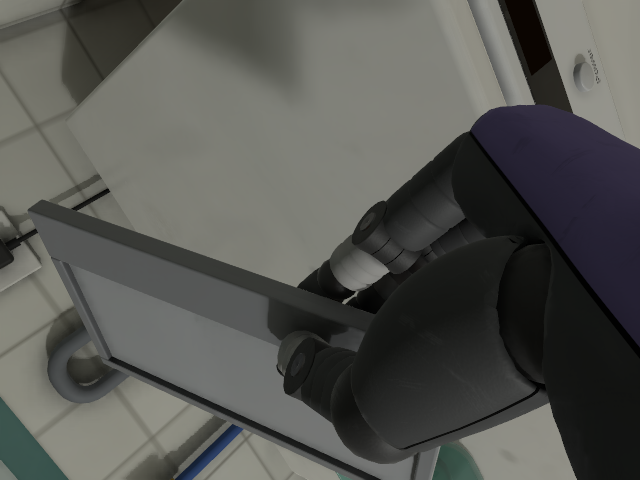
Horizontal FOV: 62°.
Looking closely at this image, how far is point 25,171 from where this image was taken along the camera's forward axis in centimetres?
66.7

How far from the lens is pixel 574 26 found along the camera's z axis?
296mm

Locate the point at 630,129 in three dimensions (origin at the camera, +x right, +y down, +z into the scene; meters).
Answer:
(0.199, -0.071, 0.343)

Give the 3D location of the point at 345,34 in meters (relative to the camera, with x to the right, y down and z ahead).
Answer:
(0.013, -0.107, 0.278)

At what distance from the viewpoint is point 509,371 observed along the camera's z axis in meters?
0.080

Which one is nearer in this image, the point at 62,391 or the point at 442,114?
the point at 442,114

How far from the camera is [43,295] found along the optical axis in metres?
0.673

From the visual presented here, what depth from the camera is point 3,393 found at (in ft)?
2.109

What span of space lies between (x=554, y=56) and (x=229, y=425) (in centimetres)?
71.0

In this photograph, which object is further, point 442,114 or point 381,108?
point 381,108

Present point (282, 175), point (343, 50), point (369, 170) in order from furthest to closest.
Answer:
1. point (282, 175)
2. point (369, 170)
3. point (343, 50)

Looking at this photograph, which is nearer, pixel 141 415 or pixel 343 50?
pixel 343 50

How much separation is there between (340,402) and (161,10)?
2.629 ft

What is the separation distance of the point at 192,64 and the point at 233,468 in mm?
646

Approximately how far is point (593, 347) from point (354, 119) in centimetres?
25.9

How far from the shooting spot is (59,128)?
692mm

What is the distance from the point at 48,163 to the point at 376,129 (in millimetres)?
540

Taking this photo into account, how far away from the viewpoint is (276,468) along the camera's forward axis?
86.7 cm

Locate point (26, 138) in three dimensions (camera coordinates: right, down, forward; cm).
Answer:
(-36.8, -12.7, 66.9)

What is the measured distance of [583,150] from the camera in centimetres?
9.0

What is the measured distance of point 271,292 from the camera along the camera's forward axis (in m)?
0.169

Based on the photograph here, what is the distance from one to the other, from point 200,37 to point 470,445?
0.365 m

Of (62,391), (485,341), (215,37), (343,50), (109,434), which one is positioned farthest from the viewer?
(109,434)
